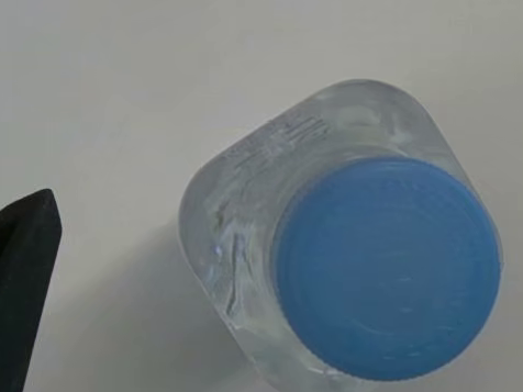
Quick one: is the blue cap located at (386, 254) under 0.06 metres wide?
Yes.
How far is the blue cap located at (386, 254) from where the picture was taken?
Around 0.097 metres.
